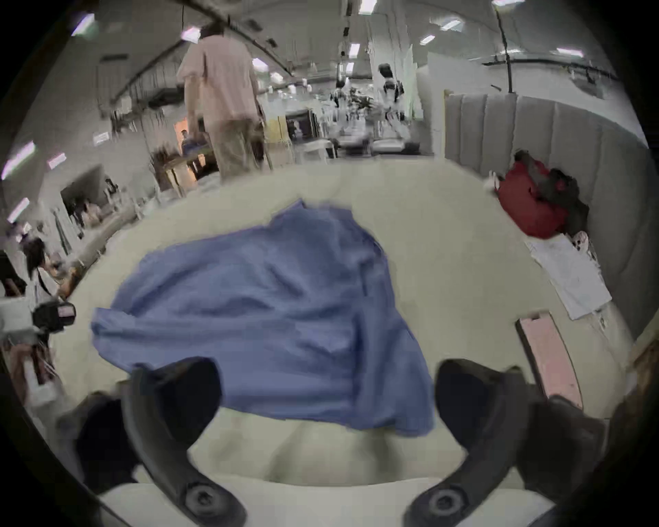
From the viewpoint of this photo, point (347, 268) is 25.4 cm away.
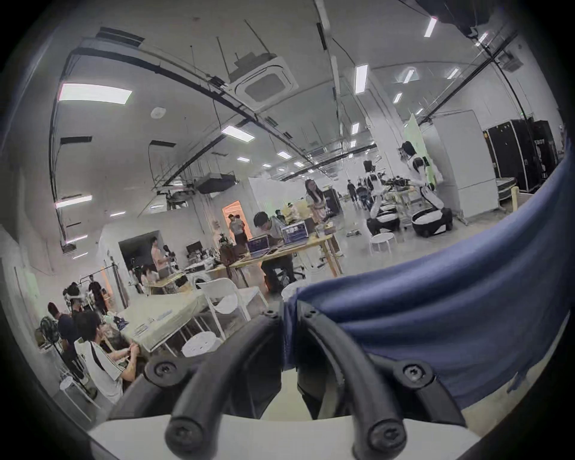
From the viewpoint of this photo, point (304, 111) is 571.1 cm away.
